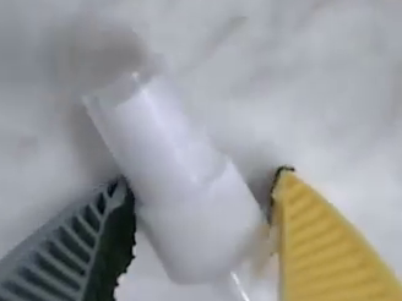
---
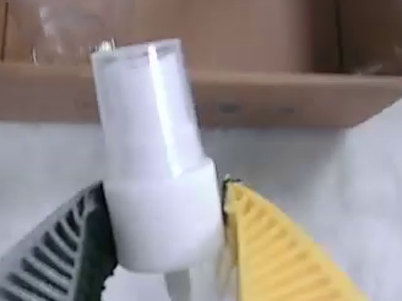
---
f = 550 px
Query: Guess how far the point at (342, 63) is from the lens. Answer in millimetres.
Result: 228 millimeters.
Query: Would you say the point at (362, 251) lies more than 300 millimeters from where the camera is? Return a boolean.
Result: False
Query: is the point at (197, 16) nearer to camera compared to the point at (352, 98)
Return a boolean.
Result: False
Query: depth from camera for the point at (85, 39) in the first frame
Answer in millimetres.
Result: 117 millimeters.
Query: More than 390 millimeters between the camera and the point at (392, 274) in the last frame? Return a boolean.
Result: False
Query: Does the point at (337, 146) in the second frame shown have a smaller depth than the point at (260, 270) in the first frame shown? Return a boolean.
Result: False
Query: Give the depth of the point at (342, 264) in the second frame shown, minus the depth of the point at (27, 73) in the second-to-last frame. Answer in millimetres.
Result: 97 millimeters.
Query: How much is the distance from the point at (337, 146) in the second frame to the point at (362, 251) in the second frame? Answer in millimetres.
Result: 41 millimeters.
